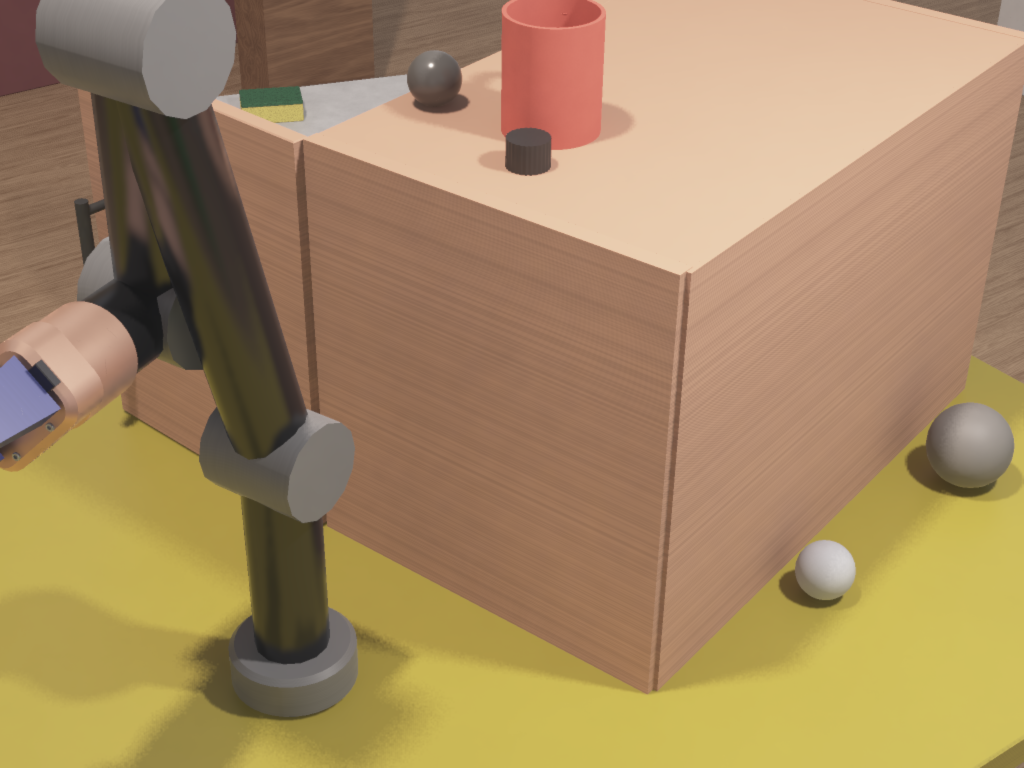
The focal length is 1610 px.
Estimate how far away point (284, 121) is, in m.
2.527
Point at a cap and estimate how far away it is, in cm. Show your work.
Location: (528, 151)
Opposite edges: (528, 128), (528, 175)
Span in pixels = 175 − 128 = 47 px
Actual span ≈ 3.3 cm
Depth = focal length × actual span / span in pixels = 1610 × 3.3 / 47 = 113.0 cm
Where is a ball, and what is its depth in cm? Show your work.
Location: (825, 570)
Opposite edges: (804, 548), (846, 591)
Span in pixels = √((846 − 804)² + (591 − 548)²) = 60 px
Actual span ≈ 4.4 cm
Depth = focal length × actual span / span in pixels = 1610 × 4.4 / 60 = 118.1 cm
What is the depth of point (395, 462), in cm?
119.8
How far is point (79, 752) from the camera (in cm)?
107.8
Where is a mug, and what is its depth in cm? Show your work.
Location: (553, 69)
Opposite edges: (501, 73), (602, 75)
Span in pixels = √((602 − 501)² + (75 − 73)²) = 101 px
Actual span ≈ 6.8 cm
Depth = focal length × actual span / span in pixels = 1610 × 6.8 / 101 = 108.4 cm
